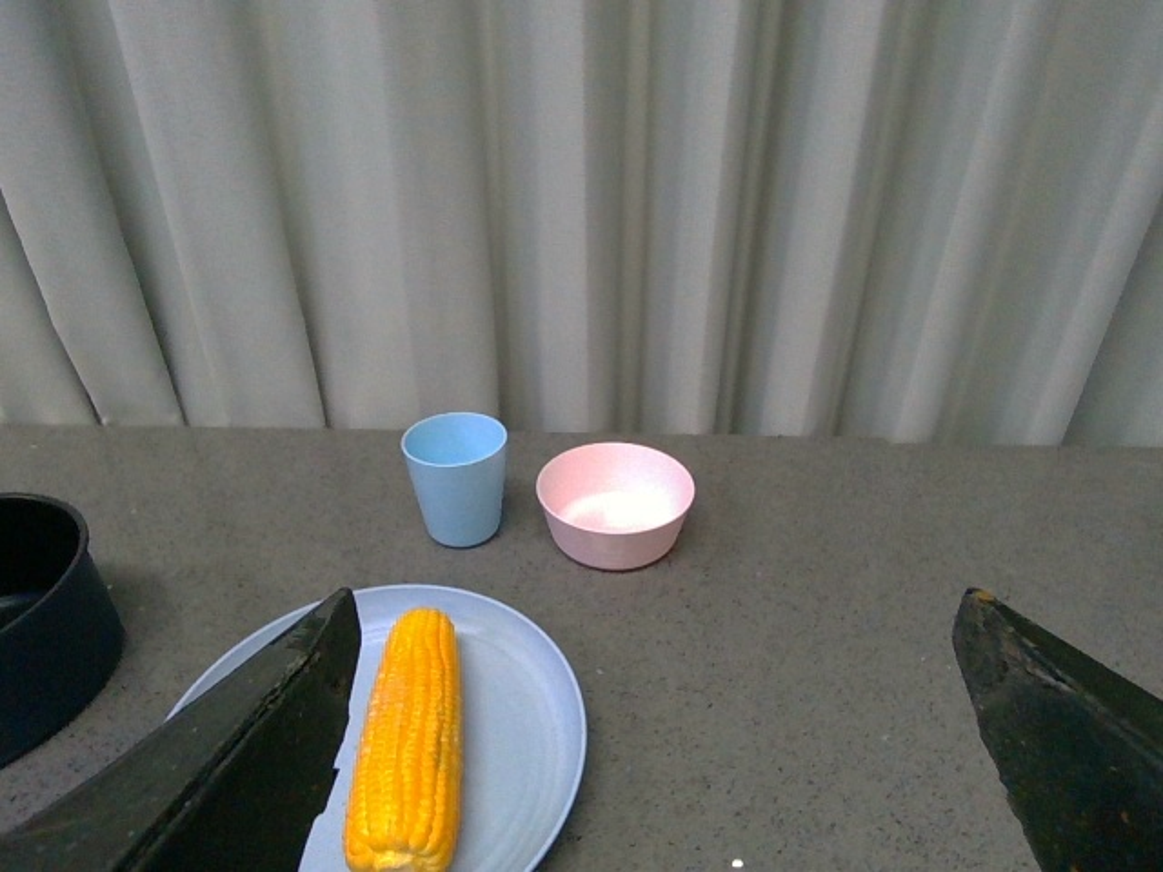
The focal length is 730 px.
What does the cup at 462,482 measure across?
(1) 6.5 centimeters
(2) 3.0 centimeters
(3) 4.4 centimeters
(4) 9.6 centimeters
1
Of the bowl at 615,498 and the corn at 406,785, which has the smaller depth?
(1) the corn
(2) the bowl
1
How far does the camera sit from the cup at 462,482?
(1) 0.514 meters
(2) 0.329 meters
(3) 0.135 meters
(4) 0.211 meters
1
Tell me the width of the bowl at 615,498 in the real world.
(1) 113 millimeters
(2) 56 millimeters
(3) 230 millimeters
1
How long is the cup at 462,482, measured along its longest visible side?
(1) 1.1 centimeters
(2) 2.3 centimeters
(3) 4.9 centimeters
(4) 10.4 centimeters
4
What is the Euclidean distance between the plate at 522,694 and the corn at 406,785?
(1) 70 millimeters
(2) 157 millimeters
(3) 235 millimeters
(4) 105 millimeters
4
